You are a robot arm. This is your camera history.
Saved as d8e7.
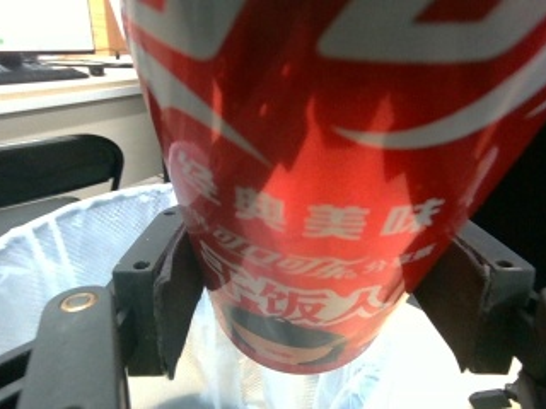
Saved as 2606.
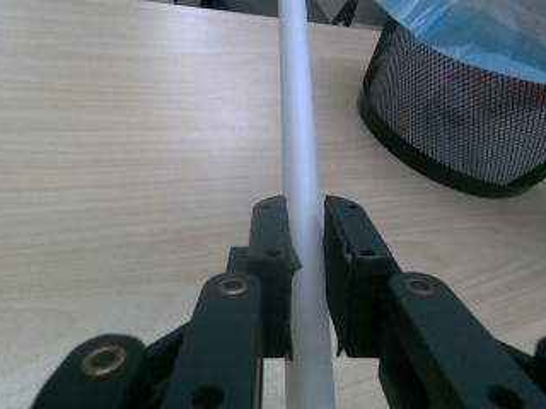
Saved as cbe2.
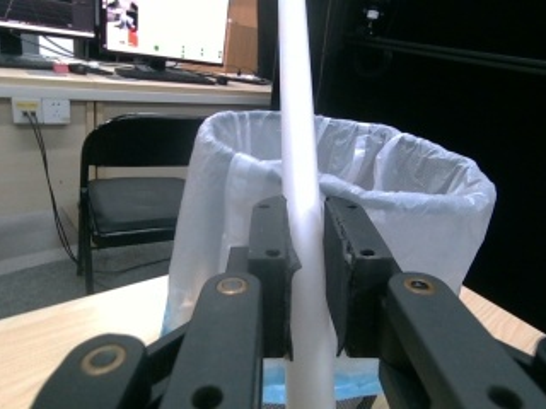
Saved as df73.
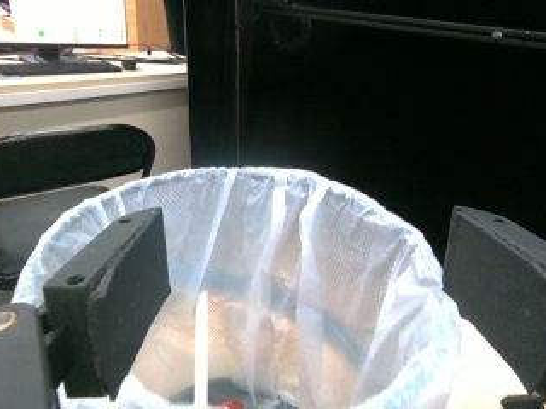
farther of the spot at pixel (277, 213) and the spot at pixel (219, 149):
the spot at pixel (219, 149)
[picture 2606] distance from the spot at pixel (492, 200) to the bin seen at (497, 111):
9 cm
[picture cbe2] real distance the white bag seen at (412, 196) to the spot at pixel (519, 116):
120 cm
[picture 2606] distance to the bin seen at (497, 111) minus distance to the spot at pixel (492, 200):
-5 cm
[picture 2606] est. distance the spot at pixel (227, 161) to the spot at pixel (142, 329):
13 cm
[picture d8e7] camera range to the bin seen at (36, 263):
24 cm
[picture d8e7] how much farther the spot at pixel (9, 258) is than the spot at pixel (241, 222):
16 cm
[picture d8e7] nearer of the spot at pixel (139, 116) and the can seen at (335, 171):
the can seen at (335, 171)
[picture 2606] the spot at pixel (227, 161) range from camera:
26 cm
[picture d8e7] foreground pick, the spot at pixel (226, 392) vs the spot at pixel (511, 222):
the spot at pixel (226, 392)
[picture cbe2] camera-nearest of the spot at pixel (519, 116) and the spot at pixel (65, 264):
the spot at pixel (519, 116)
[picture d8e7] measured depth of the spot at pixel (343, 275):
6 cm
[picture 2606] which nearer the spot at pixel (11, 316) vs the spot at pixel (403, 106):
the spot at pixel (11, 316)
